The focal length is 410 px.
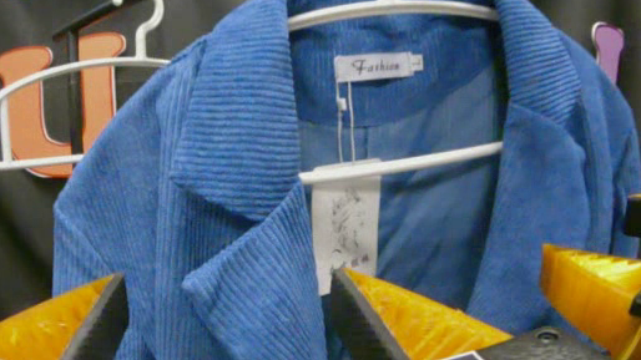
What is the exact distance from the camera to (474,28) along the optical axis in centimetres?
19.8

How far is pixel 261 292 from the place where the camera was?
0.520 ft

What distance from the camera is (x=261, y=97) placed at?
0.520 ft

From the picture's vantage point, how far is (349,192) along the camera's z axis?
0.208 m

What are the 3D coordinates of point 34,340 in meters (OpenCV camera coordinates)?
(-0.073, 0.057, 0.082)

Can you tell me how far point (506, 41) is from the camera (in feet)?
0.587

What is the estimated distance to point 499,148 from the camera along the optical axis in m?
0.203

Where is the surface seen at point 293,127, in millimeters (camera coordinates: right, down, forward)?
(-11, -25, 169)

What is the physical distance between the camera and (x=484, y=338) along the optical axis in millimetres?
101

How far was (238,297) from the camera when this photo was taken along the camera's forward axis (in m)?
0.153

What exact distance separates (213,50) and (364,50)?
0.083 metres

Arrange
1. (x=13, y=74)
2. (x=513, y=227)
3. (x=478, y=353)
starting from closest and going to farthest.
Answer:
(x=478, y=353), (x=513, y=227), (x=13, y=74)

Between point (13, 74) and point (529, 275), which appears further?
point (13, 74)

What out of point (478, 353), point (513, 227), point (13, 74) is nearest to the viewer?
point (478, 353)

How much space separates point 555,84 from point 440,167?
0.265ft

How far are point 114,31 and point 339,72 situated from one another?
1.846 ft

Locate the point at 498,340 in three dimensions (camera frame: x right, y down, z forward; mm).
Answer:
(53, 54, 99)

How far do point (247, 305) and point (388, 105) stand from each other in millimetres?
131

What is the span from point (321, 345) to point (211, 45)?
0.578 ft

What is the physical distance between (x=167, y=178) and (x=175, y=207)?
0.050ft

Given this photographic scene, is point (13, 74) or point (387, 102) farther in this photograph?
point (13, 74)

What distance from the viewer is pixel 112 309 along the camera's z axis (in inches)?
4.75
